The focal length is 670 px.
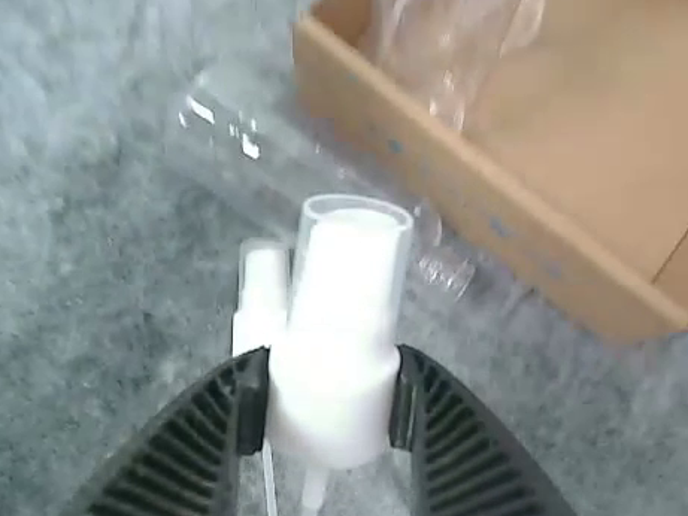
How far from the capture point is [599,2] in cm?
30.9

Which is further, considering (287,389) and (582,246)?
(582,246)

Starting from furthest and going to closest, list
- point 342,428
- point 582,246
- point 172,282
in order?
point 172,282 > point 582,246 > point 342,428

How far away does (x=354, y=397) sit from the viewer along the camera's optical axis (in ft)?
0.393

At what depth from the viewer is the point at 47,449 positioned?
9.43 inches

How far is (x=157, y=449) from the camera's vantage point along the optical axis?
0.330 feet

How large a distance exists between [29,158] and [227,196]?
3.19 inches

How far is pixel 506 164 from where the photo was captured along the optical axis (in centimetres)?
28.2

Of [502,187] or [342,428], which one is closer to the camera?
[342,428]

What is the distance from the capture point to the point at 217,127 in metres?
0.282

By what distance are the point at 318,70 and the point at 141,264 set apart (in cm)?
10.0

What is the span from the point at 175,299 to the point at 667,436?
191 mm

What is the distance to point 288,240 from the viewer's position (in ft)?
0.869

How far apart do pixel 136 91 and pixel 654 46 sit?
0.759 feet

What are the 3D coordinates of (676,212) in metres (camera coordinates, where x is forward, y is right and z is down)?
(0.280, 0.141, -0.019)

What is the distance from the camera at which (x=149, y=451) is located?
0.099 meters

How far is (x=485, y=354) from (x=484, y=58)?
131 millimetres

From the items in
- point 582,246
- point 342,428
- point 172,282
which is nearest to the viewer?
point 342,428

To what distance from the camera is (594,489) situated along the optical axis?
9.41 inches

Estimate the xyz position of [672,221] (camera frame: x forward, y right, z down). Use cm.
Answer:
(27.8, 13.8, -1.5)

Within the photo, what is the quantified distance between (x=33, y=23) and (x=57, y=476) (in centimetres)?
19.0

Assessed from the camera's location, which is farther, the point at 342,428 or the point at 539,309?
the point at 539,309

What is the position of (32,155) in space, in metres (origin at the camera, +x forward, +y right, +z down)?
(0.277, -0.125, -0.041)
